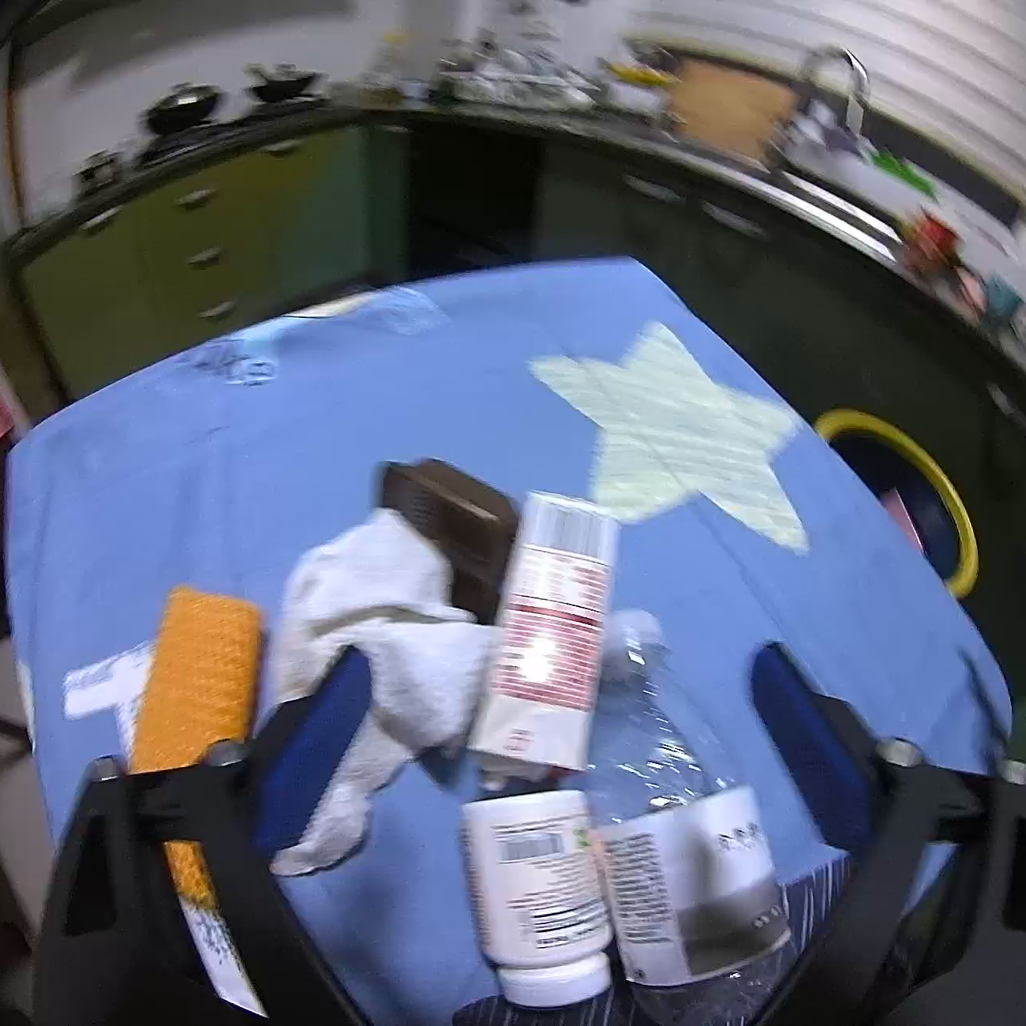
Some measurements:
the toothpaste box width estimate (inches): 1.4
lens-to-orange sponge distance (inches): 6.3
